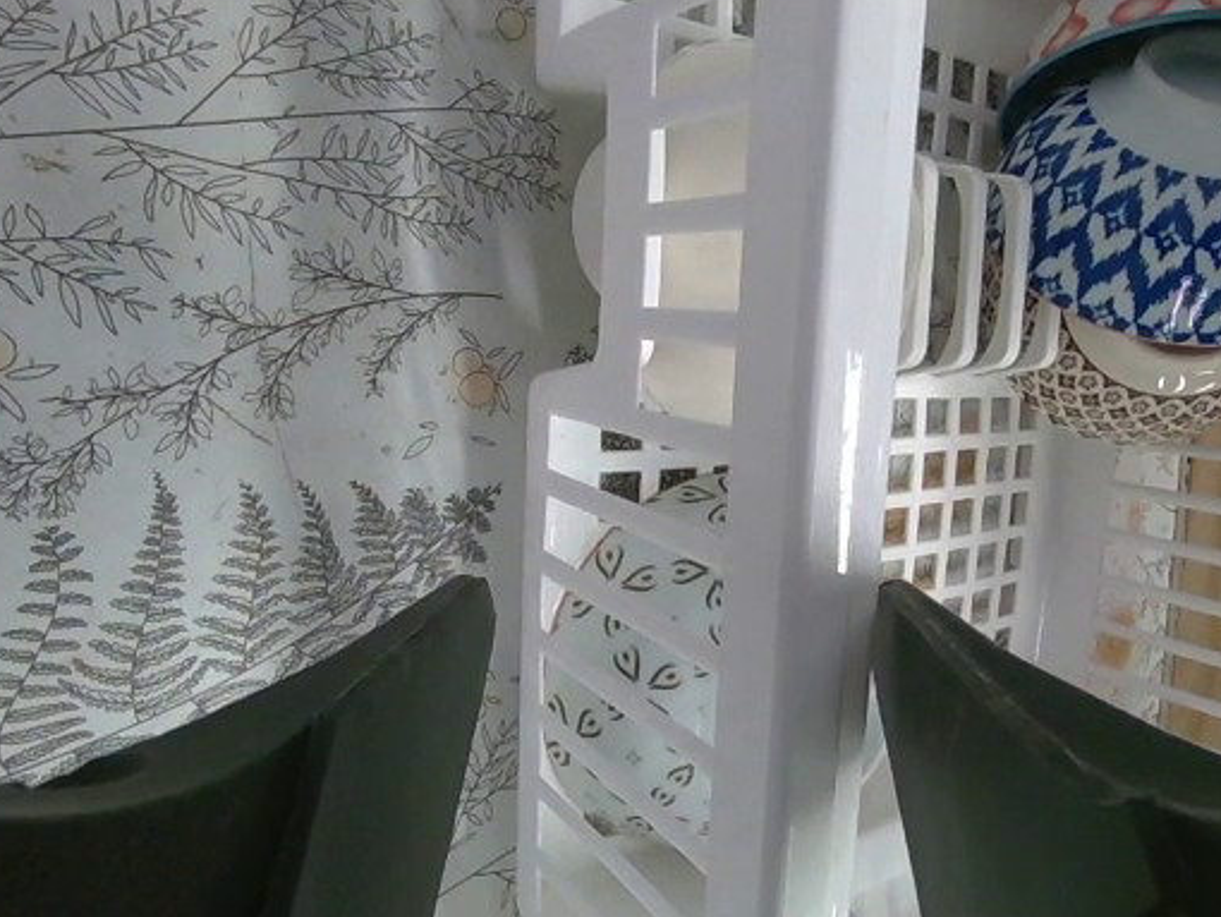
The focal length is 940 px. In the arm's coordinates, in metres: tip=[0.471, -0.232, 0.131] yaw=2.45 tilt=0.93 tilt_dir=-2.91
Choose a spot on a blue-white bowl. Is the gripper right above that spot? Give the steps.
Blue-white bowl: pixel (1191, 173)
Going straight down, the gripper lands at: (395, 476)
Offset right in the picture ≈ 0.199 m
Offset up in the picture ≈ 0.080 m
Picture right, in the arm's axes = (cos(yaw), sin(yaw)) = (cos(2.45), sin(2.45)) = (-0.770, 0.638)
Picture up, in the arm's axes = (-sin(yaw), cos(yaw)) = (-0.638, -0.770)
Move = offset right × picture right + offset up × picture up = 0.199 × (-0.770, 0.638) + 0.080 × (-0.638, -0.770) = (-0.204, 0.065) m
Target = tip + move = (0.471, -0.232) + (-0.204, 0.065) = (0.267, -0.167) m
Length of the move = √((-0.204)² + 0.065²) = 0.214 m
Lined up (within 0.02 m)? 0.214 ≥ 0.02, so no
